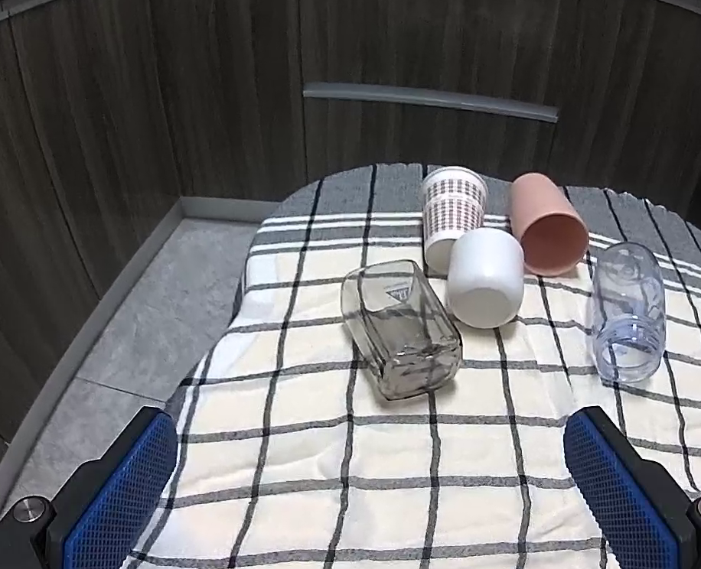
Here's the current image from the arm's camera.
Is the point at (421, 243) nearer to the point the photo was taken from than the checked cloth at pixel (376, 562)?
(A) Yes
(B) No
(B)
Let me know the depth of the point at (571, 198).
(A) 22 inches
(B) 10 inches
(A)
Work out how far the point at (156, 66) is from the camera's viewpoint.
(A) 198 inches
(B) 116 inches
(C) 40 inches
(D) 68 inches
(C)
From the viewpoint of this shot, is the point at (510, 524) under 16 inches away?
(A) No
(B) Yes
(B)
